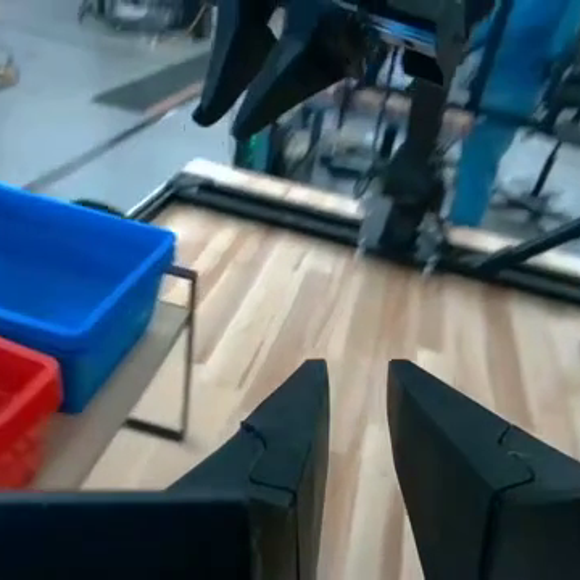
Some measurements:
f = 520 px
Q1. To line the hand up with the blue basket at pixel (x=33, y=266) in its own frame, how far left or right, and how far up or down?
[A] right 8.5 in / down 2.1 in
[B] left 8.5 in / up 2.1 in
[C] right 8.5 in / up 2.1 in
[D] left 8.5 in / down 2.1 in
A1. D

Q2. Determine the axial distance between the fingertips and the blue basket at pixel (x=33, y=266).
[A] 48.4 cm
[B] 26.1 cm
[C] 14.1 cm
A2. B

